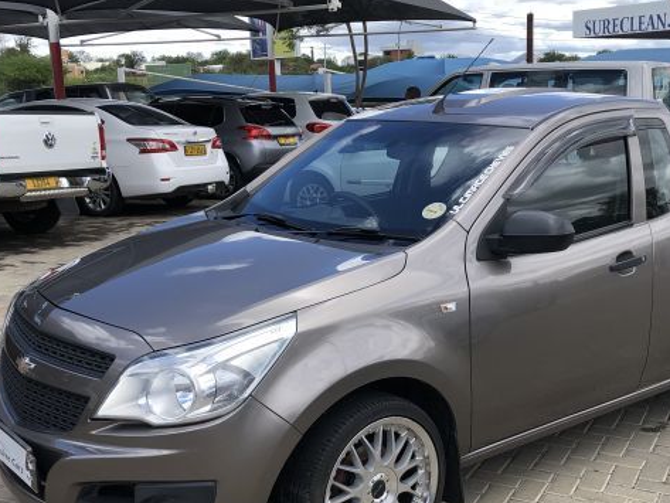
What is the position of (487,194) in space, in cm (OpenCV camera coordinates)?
(62, -23, 369)

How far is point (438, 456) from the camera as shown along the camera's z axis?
3.41 meters

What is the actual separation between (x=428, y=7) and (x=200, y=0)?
462cm

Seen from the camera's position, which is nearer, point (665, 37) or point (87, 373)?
point (87, 373)

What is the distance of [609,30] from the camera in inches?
1082

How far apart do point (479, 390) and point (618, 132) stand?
1515mm

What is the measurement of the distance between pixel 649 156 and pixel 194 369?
8.20 feet

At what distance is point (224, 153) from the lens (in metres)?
13.6

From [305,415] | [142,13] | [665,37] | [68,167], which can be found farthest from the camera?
[665,37]

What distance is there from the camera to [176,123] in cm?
1239

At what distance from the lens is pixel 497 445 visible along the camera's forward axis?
3654 mm

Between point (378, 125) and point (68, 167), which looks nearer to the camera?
point (378, 125)

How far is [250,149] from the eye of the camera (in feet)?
45.5

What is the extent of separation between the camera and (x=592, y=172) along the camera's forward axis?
4087mm

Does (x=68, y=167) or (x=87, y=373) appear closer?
(x=87, y=373)

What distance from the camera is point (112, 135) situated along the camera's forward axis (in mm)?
12224

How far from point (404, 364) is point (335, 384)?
30cm

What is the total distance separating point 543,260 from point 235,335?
4.52 feet

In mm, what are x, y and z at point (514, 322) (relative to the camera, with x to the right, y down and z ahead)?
(706, 277, 3576)

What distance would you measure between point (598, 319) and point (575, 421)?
0.47 metres

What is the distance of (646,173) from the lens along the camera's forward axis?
427 cm

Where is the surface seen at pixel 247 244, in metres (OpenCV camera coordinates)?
(-0.35, -0.03, 3.76)

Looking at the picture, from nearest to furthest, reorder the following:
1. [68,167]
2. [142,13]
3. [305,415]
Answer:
[305,415] → [68,167] → [142,13]
